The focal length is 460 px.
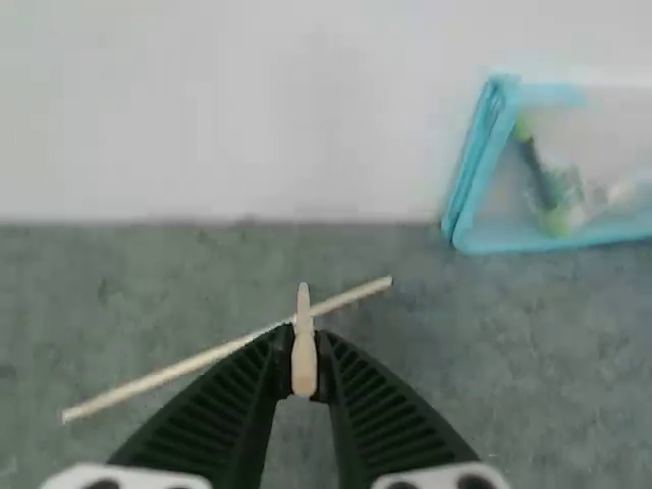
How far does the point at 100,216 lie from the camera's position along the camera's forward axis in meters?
0.277

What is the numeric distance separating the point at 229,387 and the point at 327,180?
8.09 inches

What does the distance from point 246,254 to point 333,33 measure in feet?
0.438

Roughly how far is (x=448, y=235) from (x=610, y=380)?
0.434 feet

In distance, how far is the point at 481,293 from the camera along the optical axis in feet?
0.986

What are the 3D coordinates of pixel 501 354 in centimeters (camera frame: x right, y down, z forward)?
(10.0, 6.6, 27.8)

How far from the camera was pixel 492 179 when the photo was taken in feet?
0.938

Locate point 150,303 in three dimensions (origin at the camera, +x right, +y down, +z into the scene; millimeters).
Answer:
(-100, 31, 249)

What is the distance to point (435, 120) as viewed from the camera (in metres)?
0.270

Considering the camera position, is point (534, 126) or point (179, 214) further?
point (179, 214)

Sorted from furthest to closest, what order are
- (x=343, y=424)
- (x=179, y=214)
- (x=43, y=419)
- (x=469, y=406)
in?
(x=179, y=214) → (x=469, y=406) → (x=43, y=419) → (x=343, y=424)

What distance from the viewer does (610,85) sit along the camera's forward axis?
0.873 ft

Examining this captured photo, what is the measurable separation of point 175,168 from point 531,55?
0.675 feet

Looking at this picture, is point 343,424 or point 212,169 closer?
point 343,424

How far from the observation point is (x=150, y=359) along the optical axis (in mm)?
232

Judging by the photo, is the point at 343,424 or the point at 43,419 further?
the point at 43,419

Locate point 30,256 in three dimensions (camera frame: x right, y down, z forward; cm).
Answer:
(-16.7, 0.6, 25.1)

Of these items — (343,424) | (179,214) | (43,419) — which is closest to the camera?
(343,424)

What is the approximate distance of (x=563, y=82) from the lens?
0.856ft

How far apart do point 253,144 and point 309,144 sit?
1.26 inches

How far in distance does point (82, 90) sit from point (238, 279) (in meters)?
0.124

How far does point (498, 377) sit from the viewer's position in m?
0.269

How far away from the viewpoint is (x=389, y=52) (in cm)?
23.4
